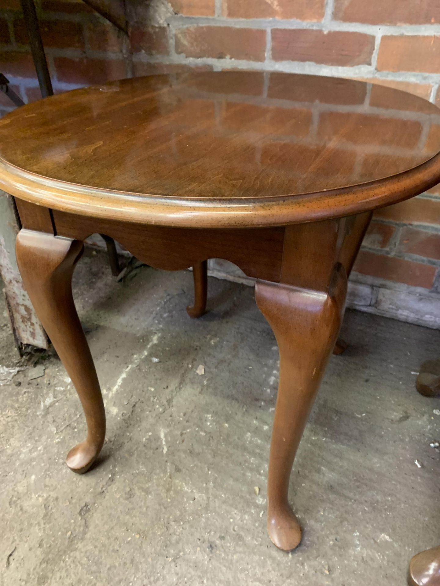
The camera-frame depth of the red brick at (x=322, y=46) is 120.5 cm.
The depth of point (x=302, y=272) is 77.3 cm.
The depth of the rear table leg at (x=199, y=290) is 138.0 cm.
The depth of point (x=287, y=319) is 79.2 cm.
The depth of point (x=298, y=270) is 77.4 cm.
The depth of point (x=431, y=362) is 130.5 cm.
